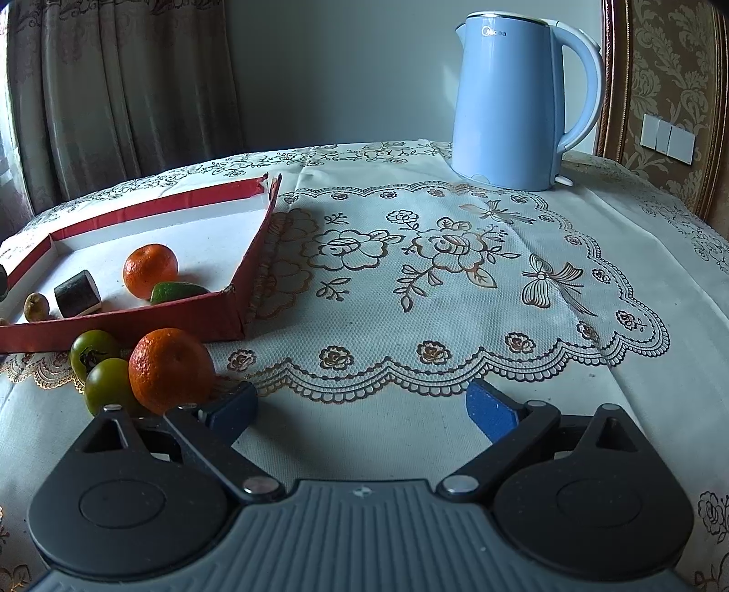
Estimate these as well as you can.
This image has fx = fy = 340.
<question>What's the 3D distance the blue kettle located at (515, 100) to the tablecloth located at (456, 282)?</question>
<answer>That's roughly 26.9 centimeters.</answer>
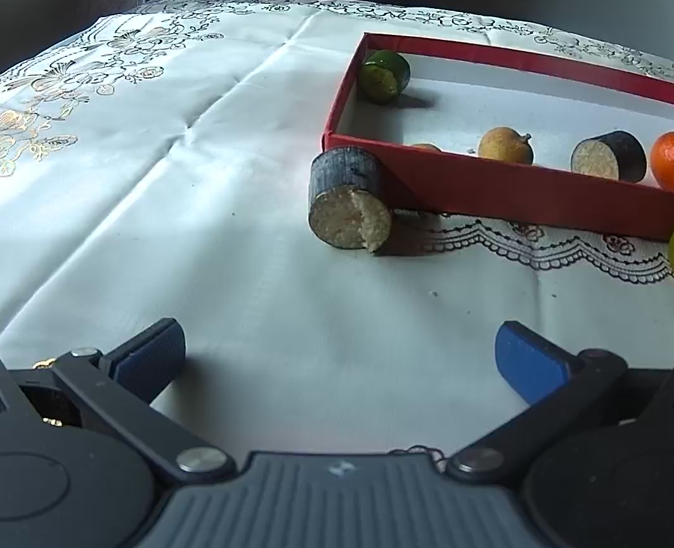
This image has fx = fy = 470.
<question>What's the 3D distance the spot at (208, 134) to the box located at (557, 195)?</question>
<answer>That's roughly 20.3 centimeters.</answer>
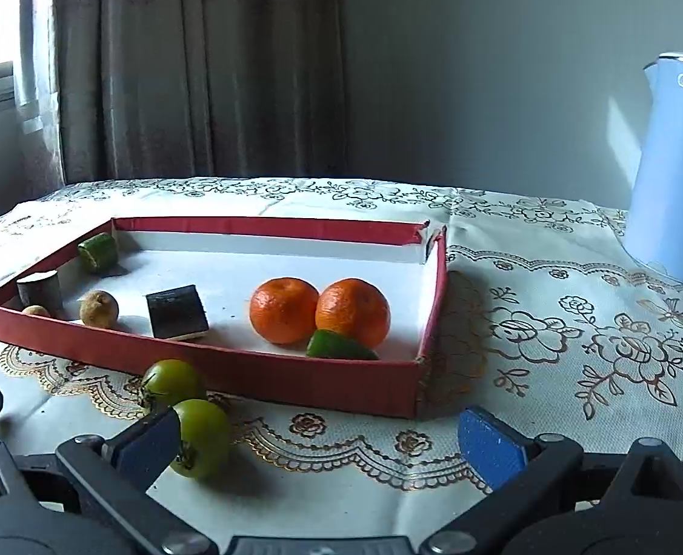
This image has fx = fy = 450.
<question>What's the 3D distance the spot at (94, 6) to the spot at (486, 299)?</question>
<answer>That's roughly 89.5 centimeters.</answer>
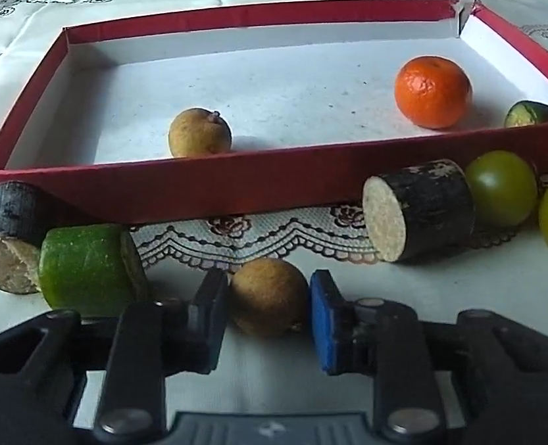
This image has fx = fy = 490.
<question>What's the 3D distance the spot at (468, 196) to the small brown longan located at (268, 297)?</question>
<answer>That's roughly 8.8 centimeters.</answer>
